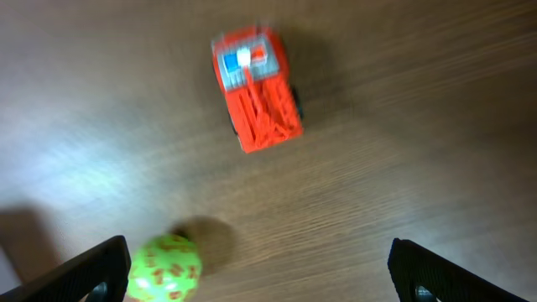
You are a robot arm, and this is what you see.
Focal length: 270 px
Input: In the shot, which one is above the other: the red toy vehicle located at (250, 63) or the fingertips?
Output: the red toy vehicle located at (250, 63)
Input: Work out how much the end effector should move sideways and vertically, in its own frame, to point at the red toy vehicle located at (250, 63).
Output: 1.2 centimetres to the left / 4.7 centimetres up
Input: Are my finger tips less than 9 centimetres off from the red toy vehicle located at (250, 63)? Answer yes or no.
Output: no
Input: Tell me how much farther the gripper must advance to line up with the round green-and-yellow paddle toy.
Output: 9.0 centimetres
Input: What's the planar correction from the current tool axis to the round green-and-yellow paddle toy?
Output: 8.5 centimetres to the left / 11.6 centimetres down
